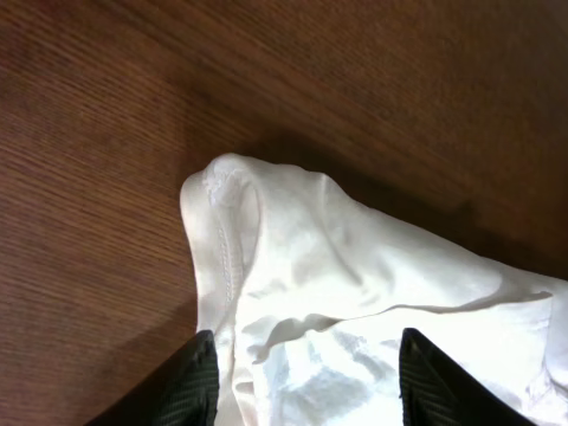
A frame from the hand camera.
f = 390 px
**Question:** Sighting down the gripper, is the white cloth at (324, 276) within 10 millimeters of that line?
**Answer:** no

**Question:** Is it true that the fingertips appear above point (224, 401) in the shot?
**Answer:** yes

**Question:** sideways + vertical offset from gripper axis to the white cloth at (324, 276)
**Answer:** right by 6 millimeters and down by 22 millimeters

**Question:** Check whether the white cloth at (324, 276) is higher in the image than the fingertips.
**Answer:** yes

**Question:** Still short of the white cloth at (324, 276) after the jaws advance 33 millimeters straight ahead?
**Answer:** yes

